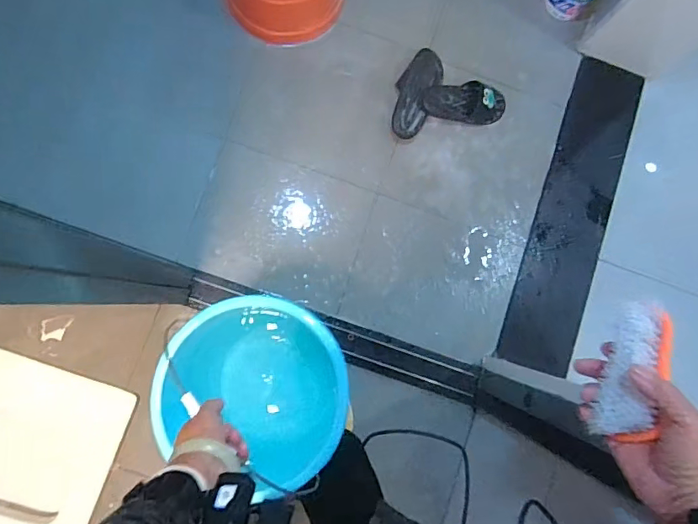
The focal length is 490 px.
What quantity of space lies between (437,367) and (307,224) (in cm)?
46.2

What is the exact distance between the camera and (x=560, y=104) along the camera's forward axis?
125.4cm

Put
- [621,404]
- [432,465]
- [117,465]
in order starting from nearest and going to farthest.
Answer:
[621,404], [432,465], [117,465]

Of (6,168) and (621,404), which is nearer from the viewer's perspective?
(621,404)

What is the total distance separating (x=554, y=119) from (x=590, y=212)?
0.258m

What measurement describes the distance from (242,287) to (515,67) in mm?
883

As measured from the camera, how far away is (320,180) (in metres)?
1.205

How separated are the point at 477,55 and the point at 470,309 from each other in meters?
0.664

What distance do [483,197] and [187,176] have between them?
733 mm

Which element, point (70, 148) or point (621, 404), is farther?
point (70, 148)

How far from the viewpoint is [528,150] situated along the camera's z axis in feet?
4.047

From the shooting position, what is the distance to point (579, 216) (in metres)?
1.219

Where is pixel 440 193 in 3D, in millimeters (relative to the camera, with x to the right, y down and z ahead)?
(223, -170, 1184)

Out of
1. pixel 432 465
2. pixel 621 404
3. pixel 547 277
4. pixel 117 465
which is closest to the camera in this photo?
pixel 621 404

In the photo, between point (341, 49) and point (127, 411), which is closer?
point (127, 411)

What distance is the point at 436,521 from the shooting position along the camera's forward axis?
92.9 centimetres

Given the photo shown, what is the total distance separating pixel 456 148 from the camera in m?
1.219

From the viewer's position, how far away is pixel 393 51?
1.227 meters

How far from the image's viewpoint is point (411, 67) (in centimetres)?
119.7

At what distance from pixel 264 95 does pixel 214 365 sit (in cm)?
70.5

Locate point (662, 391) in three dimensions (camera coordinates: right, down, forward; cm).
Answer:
(24.9, 10.2, 39.1)

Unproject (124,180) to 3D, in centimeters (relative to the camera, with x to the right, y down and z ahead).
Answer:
(-55.5, -20.4, 121.4)

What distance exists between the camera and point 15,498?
3.620 ft
